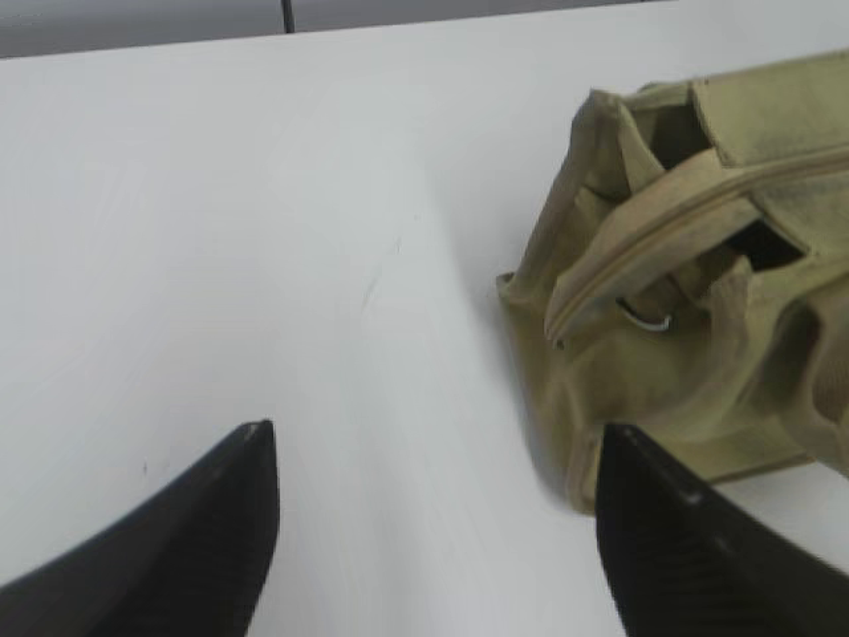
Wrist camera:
Should the TCP slide left or right to align with the bag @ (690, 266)?
a) right b) left
a) right
Distance the end effector must still advance to draw level with the bag?
a) 1.5 inches b) 4.9 inches c) 0.8 inches d) 2.7 inches
b) 4.9 inches
